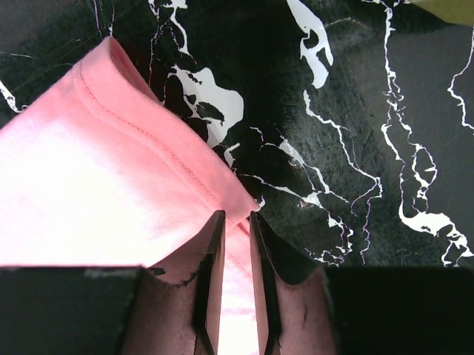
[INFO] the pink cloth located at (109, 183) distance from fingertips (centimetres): 7
